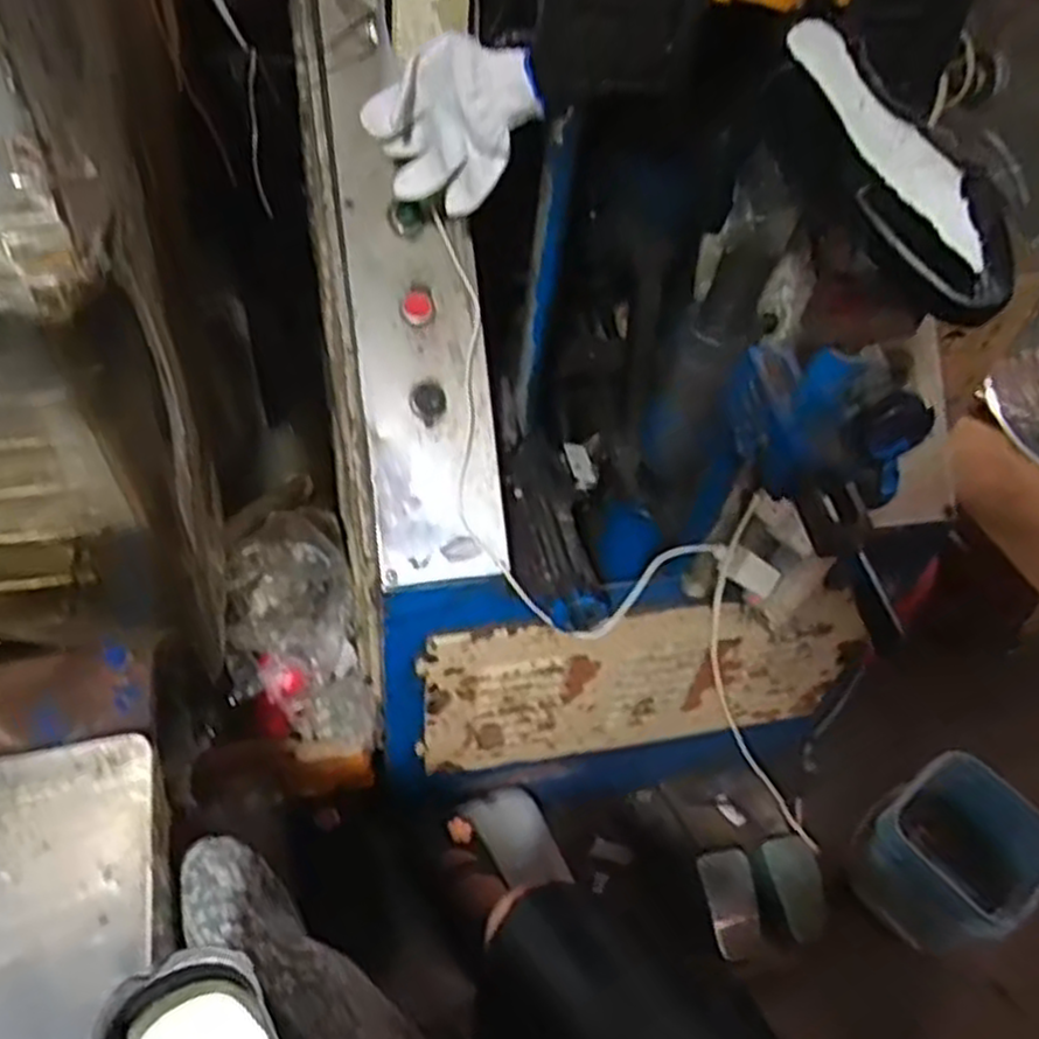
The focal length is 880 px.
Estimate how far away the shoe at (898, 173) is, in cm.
57.4
